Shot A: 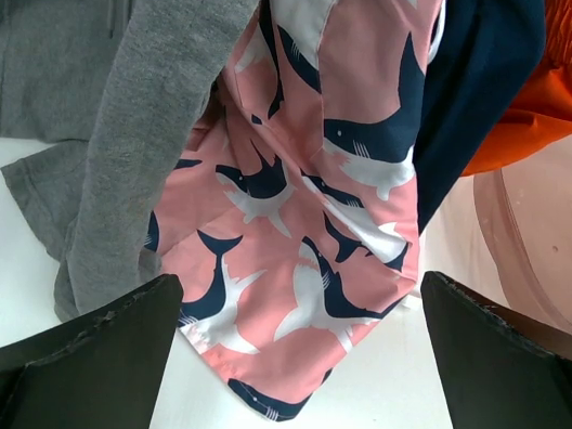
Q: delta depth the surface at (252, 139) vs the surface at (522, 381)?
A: 32.7 cm
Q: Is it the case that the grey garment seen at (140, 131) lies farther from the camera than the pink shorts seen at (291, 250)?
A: No
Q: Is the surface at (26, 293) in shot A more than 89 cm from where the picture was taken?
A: No
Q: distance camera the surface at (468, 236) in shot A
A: 56.2 cm
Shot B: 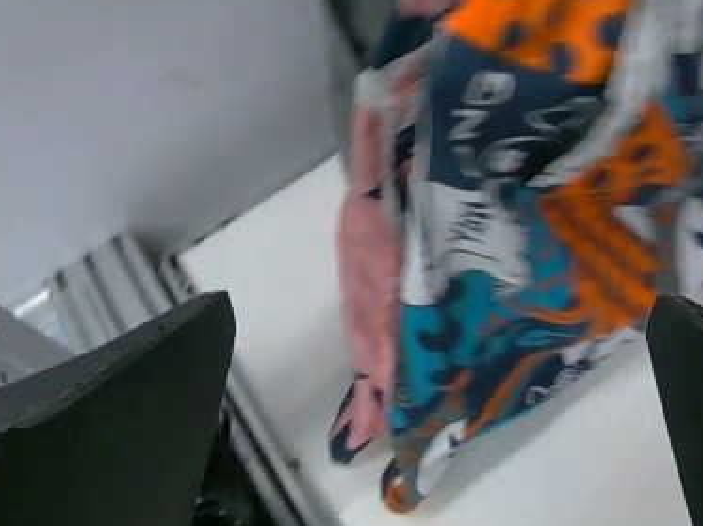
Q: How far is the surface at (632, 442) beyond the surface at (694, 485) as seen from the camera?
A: 37.8 cm
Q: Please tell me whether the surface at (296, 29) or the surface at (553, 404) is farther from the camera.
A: The surface at (296, 29)
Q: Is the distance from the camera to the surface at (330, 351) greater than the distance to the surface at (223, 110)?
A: No
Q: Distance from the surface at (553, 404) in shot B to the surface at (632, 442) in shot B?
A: 6.1 cm
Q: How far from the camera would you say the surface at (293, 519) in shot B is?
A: 52.9 cm
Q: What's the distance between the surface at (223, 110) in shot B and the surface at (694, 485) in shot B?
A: 62.2 cm
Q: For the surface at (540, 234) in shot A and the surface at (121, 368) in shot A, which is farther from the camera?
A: The surface at (540, 234) in shot A
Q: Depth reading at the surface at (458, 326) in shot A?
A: 11.3 cm
